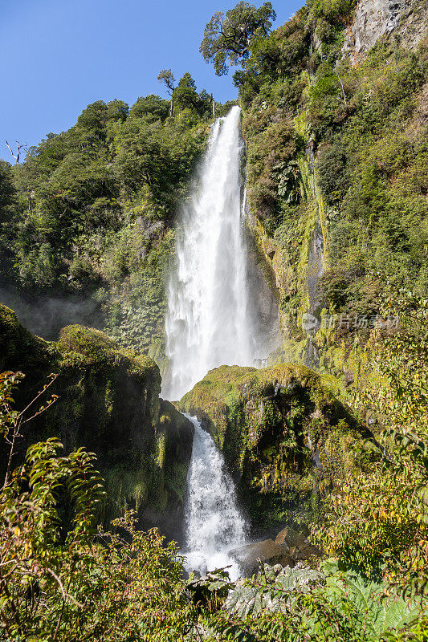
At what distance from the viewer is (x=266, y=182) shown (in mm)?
18406

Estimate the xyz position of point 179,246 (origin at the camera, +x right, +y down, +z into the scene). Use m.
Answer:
(-2.61, -5.62, 24.72)

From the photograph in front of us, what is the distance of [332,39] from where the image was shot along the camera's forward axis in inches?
768

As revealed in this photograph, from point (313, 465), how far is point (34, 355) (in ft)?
29.9

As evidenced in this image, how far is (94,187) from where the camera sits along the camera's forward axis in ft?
91.5

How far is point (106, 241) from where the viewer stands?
88.8 feet

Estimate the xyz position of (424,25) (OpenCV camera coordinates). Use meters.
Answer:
(9.65, -13.57, 14.98)

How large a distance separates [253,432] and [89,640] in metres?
9.20

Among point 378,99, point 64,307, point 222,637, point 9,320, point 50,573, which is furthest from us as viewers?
point 64,307

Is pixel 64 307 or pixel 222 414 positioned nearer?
pixel 222 414

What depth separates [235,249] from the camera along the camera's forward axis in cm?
2145

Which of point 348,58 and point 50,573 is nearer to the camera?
point 50,573

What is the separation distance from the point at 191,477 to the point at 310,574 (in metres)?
5.70

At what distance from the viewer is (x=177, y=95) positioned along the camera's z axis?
34.6 meters

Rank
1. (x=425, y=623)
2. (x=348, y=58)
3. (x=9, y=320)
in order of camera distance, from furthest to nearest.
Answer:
(x=348, y=58) → (x=9, y=320) → (x=425, y=623)

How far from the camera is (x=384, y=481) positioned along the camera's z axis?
3848 mm

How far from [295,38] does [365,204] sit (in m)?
15.7

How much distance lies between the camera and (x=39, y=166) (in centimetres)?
2958

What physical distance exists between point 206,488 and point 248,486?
4.68 feet

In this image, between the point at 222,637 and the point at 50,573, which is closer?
the point at 50,573

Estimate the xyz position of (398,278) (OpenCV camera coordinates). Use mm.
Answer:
(5984, -1392, 10578)

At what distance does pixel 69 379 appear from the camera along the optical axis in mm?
8703

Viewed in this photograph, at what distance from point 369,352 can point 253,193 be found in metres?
11.7
